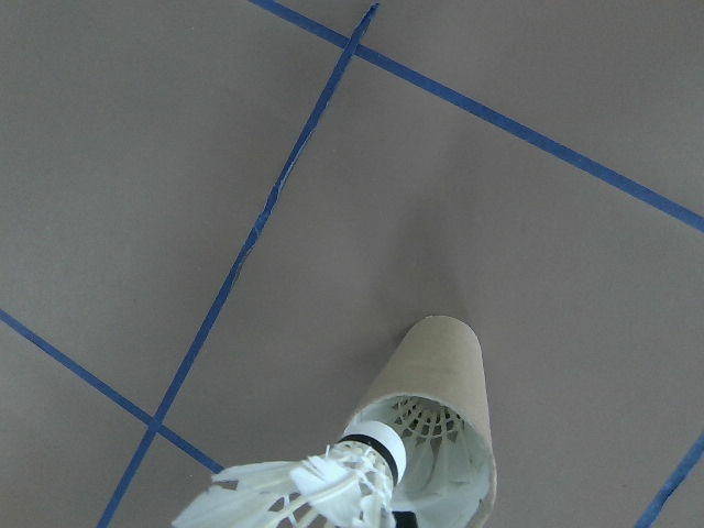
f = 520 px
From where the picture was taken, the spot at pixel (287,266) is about 451 mm away.
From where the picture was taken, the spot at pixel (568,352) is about 404 mm away.
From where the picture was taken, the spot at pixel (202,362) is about 474 mm away.
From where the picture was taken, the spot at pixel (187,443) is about 482 mm away.
